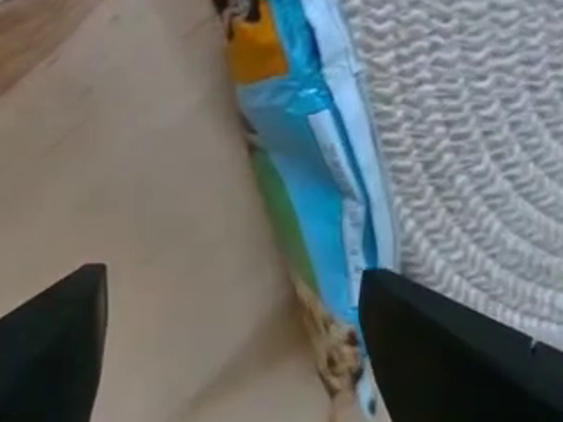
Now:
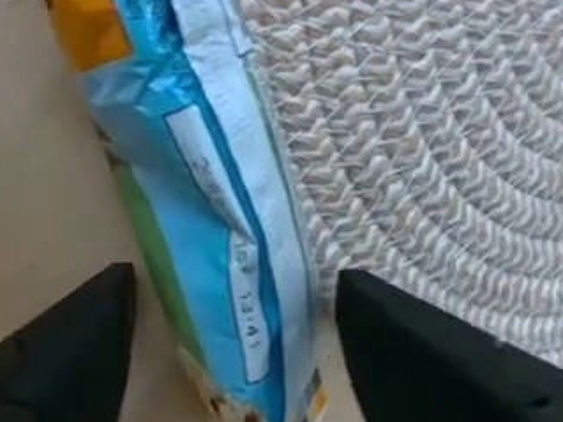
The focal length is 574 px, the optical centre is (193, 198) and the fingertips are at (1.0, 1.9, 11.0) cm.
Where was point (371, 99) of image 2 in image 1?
[444, 110]
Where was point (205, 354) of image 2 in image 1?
[320, 286]
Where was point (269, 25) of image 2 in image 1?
[370, 53]
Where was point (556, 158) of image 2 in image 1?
out of view
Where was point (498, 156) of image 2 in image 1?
[545, 158]
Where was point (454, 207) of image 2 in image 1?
[508, 198]
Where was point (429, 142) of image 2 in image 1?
[489, 144]
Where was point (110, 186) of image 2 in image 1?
[246, 166]
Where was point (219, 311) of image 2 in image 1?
[333, 254]
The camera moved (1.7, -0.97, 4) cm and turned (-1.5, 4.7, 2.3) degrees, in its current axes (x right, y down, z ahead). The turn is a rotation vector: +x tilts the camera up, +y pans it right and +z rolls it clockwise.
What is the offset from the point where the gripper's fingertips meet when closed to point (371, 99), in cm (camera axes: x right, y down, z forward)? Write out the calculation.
In image 1: (444, 110)
Lens distortion: small
With the camera's turn undone = (444, 110) rotated by (1.5, -4.7, -2.3) degrees = (387, 89)
Disparity in x = 387 - 371 = 16 px
Pixels from centre = 387 - 193 = 194 px
Depth = (focal length * move right - pixels from centre * move ahead) / disparity = (574 * 1.7 - 194 * 4) / 16 = (975.8 - 776) / 16 = 199.8 / 16 = 12.5 cm
Right of the camera = (x - centre x) * depth / focal length = (371 - 193) * 12.5 / 574 = 3.9 cm
Down from the camera = (y - centre y) * depth / focal length = (99 - 198) * 12.5 / 574 = -2.2 cm
Offset = (right, down, depth) - fingertips = (3.9, -2.2, 12.5) - (1.0, 1.9, 11.0) = (2.9, -4.1, 1.5) cm
Between the fingers? no
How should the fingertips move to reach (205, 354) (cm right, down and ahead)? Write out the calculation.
In image 1: (320, 286)
Lens distortion: small
With the camera's turn undone = (320, 286) rotated by (1.5, -4.7, -2.3) degrees = (274, 265)
Disparity in y = 265 - 354 = -89 px
Pixels from centre = 265 - 198 = 67 px
Depth = (focal length * move down - pixels from centre * move ahead) / disparity = (574 * (-0.97) - 67 * 4) / (-89) = (-556.78 - 268) / (-89) = -824.78 / (-89) = 9.3 cm
Right of the camera = (x - centre x) * depth / focal length = (205 - 193) * 9.3 / 574 = 0.2 cm
Down from the camera = (y - centre y) * depth / focal length = (354 - 198) * 9.3 / 574 = 2.5 cm
Offset = (right, down, depth) - fingertips = (0.2, 2.5, 9.3) - (1.0, 1.9, 11.0) = (-0.8, 0.6, -1.7) cm
Between the fingers? yes
